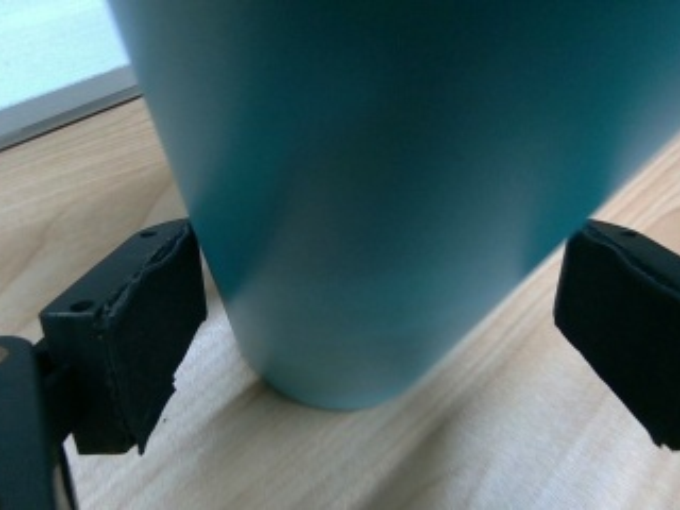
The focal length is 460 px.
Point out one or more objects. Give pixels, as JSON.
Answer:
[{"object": "cup", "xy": [411, 192]}]

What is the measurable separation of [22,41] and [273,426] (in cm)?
17.1

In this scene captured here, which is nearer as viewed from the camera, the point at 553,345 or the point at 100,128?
the point at 553,345

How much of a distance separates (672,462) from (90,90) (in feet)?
0.71

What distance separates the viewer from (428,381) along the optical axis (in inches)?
4.98

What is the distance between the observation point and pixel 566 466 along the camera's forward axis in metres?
0.12

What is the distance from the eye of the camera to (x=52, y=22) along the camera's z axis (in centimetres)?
18.6

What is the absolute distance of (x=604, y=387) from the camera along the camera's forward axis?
131 mm

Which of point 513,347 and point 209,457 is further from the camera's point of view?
point 513,347

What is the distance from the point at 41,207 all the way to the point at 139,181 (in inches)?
1.17

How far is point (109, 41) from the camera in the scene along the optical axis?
182 mm

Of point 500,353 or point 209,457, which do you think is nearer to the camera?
point 209,457

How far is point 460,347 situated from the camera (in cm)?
13.3

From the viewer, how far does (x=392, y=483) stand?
11.0 cm

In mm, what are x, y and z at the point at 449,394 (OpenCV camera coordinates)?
(30, 38, 125)

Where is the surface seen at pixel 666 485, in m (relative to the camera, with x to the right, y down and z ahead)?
(0.085, 0.060, 0.117)

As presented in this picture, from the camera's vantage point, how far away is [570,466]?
0.12 meters
